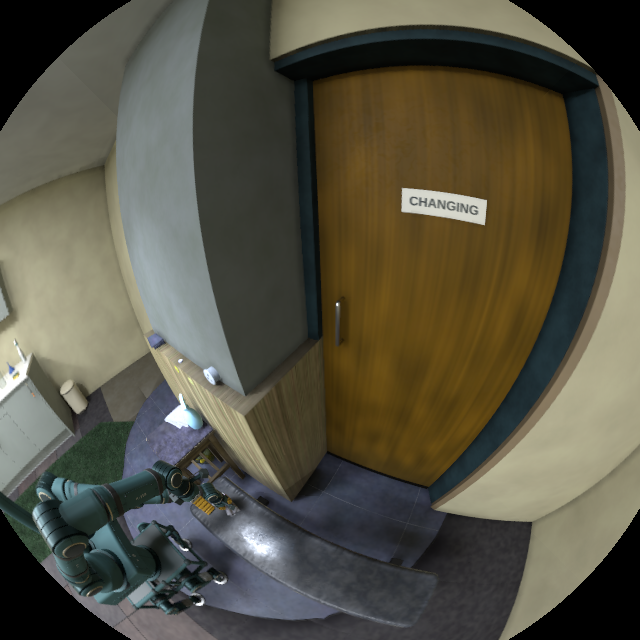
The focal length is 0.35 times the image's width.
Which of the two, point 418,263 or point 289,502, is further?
point 289,502

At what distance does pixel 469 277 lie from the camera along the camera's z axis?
0.533 metres

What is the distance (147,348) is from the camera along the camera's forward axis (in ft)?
8.159

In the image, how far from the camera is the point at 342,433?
1212 mm

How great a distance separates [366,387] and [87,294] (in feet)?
10.013

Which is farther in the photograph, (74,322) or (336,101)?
(74,322)

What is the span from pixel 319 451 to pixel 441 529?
1013 mm

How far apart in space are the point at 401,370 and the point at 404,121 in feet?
2.745

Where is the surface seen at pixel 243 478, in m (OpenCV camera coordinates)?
(-0.538, 1.115, 1.235)

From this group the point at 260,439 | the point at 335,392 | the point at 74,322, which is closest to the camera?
the point at 260,439

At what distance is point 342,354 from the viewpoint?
916mm

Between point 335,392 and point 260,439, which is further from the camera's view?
point 335,392

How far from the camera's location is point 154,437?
84.0cm

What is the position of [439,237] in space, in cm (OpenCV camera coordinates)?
(33.2, -22.9, 53.1)

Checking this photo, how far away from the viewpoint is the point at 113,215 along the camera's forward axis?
4.798 feet

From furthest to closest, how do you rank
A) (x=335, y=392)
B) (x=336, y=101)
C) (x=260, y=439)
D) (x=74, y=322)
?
(x=74, y=322), (x=335, y=392), (x=260, y=439), (x=336, y=101)

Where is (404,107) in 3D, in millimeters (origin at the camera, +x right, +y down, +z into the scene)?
(232, -583, 384)

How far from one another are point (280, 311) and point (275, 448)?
0.550m

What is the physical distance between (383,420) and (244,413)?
0.690 meters

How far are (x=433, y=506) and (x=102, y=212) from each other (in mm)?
4103

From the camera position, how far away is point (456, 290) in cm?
57.1

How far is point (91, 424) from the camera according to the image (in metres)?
1.327

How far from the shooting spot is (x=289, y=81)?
0.419 meters
